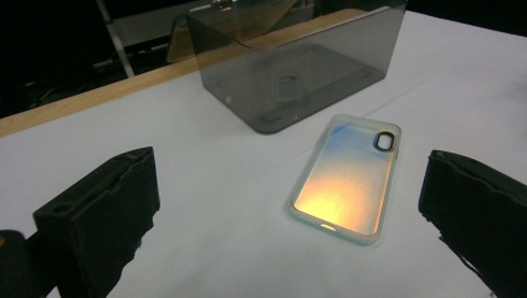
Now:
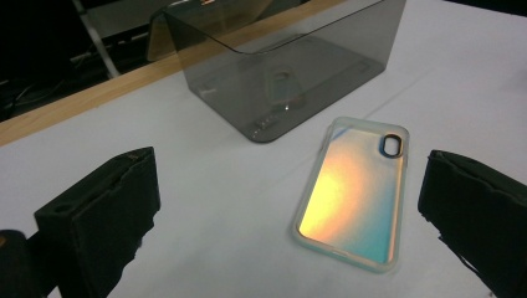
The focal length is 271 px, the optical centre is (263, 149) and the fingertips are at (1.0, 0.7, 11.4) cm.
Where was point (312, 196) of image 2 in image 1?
[308, 179]
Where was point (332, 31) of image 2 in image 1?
[335, 40]
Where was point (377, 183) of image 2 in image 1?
[368, 171]
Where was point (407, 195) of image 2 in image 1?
[394, 182]
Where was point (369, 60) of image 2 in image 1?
[371, 68]
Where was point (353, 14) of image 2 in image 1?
[352, 22]
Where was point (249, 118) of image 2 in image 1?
[256, 112]
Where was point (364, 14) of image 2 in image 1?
[364, 24]
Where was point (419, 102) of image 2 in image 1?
[415, 105]
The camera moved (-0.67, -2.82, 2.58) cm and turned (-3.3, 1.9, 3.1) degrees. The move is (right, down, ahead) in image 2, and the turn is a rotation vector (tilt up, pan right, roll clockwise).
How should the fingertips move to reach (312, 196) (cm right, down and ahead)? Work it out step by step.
In image 1: (308, 179)
Lens distortion: small
With the camera's turn undone = (308, 179) rotated by (3.3, -1.9, -3.1) degrees = (300, 161)
Shift in y = 161 − 196 = -35 px
Pixels from centre = 161 − 149 = 12 px
Depth = (focal length × move down − pixels from centre × move ahead) / shift = (271 × (-2.82) − 12 × 2.58) / (-35) = (-764.22 − 30.96) / (-35) = -795.18 / (-35) = 22.7 cm
Right of the camera = (x − centre x) × depth / focal length = (312 − 263) × 22.7 / 271 = 4.1 cm
Down from the camera = (y − centre y) × depth / focal length = (196 − 149) × 22.7 / 271 = 3.9 cm
Offset = (right, down, depth) − fingertips = (4.1, 3.9, 22.7) − (1.0, 0.7, 11.4) = (3.1, 3.2, 11.3) cm
Between the fingers? no
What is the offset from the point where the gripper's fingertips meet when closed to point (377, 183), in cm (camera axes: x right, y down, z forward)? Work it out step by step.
In image 1: (368, 171)
Lens distortion: small
With the camera's turn undone = (368, 171) rotated by (3.3, -1.9, -3.1) degrees = (358, 150)
Shift in y = 150 − 183 = -33 px
Pixels from centre = 150 − 149 = 1 px
Depth = (focal length × move down − pixels from centre × move ahead) / shift = (271 × (-2.82) − 1 × 2.58) / (-33) = (-764.22 − 2.58) / (-33) = -766.8 / (-33) = 23.2 cm
Right of the camera = (x − centre x) × depth / focal length = (377 − 263) × 23.2 / 271 = 9.8 cm
Down from the camera = (y − centre y) × depth / focal length = (183 − 149) × 23.2 / 271 = 2.9 cm
Offset = (right, down, depth) − fingertips = (9.8, 2.9, 23.2) − (1.0, 0.7, 11.4) = (8.8, 2.2, 11.8) cm
Between the fingers? no
